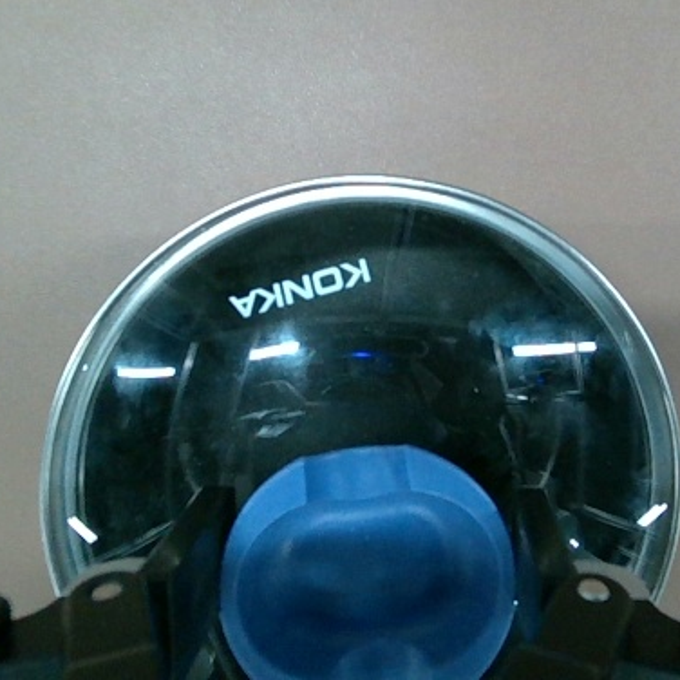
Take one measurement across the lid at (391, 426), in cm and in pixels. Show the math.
True span ≈ 16.9 cm
Edges: (47, 434), (673, 421)
Span in pixels = √((673 - 47)² + (434 - 421)²) = 626 px
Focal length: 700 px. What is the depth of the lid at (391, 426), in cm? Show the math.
Distance = focal length · true span / span in pixels = 700 · 16.9 / 626 = 18.9 cm
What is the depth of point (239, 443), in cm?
17.9
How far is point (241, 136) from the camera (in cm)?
26.7
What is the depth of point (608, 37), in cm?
27.0
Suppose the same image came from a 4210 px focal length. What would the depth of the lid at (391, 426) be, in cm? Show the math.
Distance = focal length · true span / span in pixels = 4210 · 16.9 / 626 = 113.7 cm
